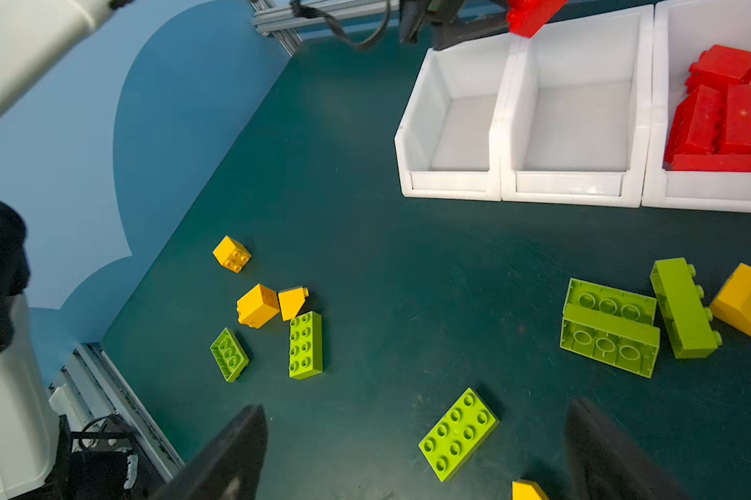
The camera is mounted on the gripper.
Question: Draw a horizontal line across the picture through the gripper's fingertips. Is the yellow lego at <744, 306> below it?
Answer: No.

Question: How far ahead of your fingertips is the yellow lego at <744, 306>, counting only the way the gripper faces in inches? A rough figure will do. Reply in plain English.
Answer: Only counting the approach direction, the yellow lego at <744, 306> is forward of the fingertip plane by 5 inches.

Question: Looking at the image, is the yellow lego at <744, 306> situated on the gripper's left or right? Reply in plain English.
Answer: To grasp the yellow lego at <744, 306>, the jaws have to slide right.

